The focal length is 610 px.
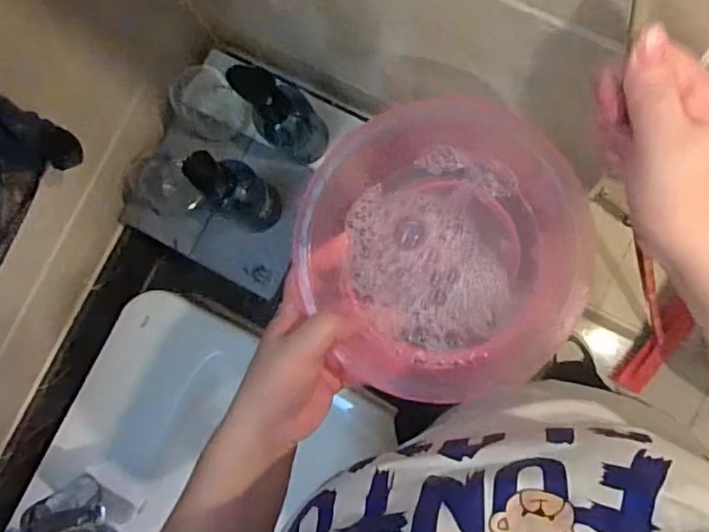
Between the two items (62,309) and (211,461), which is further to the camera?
(62,309)

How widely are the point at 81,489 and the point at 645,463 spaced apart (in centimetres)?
70.8

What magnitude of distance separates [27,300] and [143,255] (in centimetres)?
18.6

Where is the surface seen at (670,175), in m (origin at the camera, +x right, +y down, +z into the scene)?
(0.154, -0.044, 0.290)

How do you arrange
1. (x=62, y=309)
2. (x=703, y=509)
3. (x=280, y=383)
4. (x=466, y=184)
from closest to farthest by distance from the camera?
(x=703, y=509)
(x=280, y=383)
(x=466, y=184)
(x=62, y=309)

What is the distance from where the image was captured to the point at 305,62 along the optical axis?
826 mm

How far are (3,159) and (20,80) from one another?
0.10 meters

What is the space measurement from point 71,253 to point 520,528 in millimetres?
671

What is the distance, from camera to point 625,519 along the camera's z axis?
0.845 ft

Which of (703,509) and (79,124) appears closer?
(703,509)

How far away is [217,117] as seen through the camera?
79.8 centimetres

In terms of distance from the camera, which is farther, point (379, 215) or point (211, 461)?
point (379, 215)

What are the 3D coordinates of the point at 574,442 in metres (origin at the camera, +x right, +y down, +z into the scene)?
(0.114, 0.091, 0.308)

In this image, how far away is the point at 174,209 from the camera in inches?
30.94

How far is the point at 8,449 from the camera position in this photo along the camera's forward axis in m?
0.83

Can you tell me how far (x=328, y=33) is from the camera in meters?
0.79

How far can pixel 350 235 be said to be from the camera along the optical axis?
18.67 inches

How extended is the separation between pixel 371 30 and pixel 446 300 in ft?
1.49

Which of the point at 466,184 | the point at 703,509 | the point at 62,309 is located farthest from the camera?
the point at 62,309

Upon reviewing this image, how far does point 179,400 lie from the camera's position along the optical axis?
0.81 m

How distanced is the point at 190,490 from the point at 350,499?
6.17 inches

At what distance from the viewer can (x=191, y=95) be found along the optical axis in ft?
2.52

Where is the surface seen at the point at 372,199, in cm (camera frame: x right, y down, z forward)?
(1.4, -5.1, 47.2)
